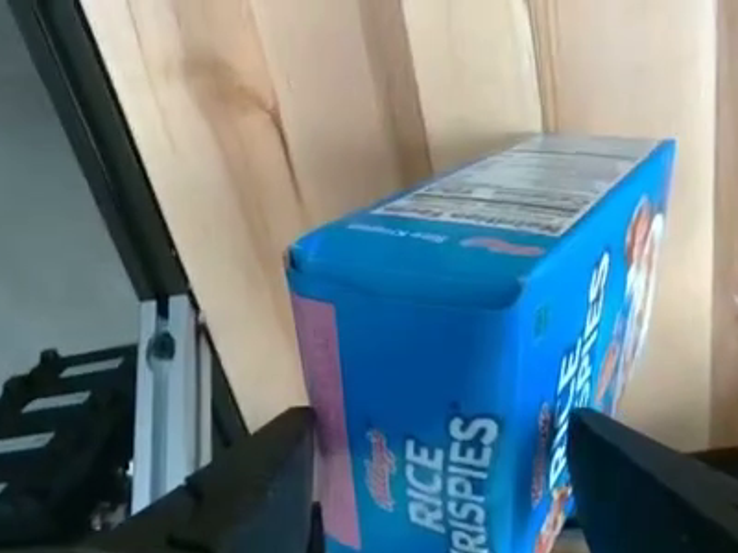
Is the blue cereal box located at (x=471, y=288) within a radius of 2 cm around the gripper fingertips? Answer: No
